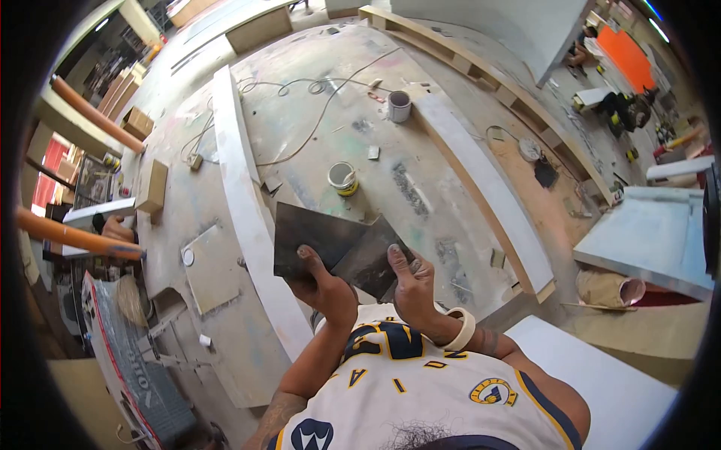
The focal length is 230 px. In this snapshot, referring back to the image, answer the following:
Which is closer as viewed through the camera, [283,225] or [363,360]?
[283,225]

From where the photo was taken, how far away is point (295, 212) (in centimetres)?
28.6

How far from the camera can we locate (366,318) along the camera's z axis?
0.524m

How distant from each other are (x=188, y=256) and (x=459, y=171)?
83.09 inches

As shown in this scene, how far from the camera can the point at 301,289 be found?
301 millimetres

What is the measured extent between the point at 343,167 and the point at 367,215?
33.8cm

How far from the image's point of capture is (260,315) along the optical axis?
4.187 feet

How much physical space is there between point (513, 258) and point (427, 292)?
1.237 metres

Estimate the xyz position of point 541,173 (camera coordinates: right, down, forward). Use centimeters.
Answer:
(140.3, -39.6, 147.7)

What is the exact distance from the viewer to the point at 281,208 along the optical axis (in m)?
0.277

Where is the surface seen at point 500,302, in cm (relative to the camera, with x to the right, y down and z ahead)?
(85.3, 52.6, 126.6)

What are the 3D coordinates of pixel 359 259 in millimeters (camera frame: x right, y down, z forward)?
(-15, 56, 335)

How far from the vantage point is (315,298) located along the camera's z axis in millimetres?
298

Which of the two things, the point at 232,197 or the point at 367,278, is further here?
the point at 232,197

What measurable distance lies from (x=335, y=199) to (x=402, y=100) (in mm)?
791

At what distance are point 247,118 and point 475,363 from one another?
7.005ft

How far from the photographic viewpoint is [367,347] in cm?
36.3

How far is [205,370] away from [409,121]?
2521mm

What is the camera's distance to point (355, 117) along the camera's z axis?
1581mm

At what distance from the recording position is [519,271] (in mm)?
1214

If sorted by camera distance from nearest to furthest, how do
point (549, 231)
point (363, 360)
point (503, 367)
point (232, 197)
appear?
point (503, 367) → point (363, 360) → point (232, 197) → point (549, 231)

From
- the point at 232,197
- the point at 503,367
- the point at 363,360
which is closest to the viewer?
the point at 503,367
